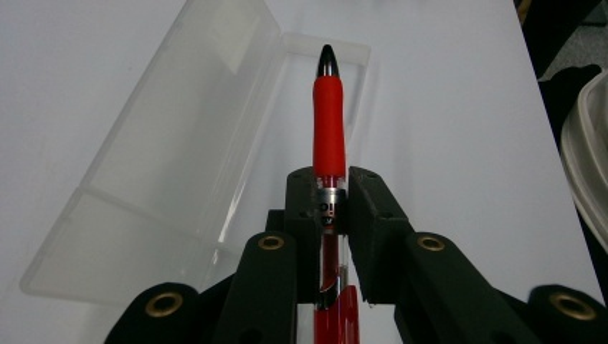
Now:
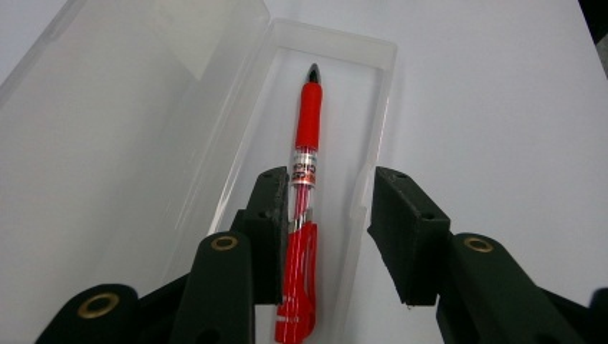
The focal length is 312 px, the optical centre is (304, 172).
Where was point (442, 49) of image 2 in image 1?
[408, 49]
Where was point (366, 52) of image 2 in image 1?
[351, 53]
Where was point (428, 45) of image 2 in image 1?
[397, 46]
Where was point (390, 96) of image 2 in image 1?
[368, 84]
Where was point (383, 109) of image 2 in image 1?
[363, 93]
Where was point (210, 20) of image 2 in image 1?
[240, 36]
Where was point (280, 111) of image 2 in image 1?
[289, 97]
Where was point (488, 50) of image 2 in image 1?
[442, 49]
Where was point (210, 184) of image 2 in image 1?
[241, 147]
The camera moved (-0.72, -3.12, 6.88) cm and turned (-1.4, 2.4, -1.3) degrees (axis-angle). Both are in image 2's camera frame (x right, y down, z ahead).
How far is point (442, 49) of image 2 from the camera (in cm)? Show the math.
Match in image 1: (408, 49)
Lens distortion: small
Without the rotation = (408, 49) rotated by (1.4, -2.4, 1.3) degrees = (397, 44)
Shift in x = 397 − 442 = -45 px
Pixels from centre = 397 − 304 = 93 px
Depth = (focal length × move right − pixels from centre × move ahead) / shift = (312 × (-0.72) − 93 × 6.88) / (-45) = (-224.64 − 639.84) / (-45) = -864.48 / (-45) = 19.2 cm
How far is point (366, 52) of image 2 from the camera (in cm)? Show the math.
Match in image 1: (351, 53)
Lens distortion: small
Without the rotation = (351, 53) rotated by (1.4, -2.4, 1.3) degrees = (341, 46)
Shift in x = 341 − 366 = -25 px
Pixels from centre = 341 − 304 = 37 px
Depth = (focal length × move right − pixels from centre × move ahead) / shift = (312 × (-0.72) − 37 × 6.88) / (-25) = (-224.64 − 254.56) / (-25) = -479.2 / (-25) = 19.2 cm
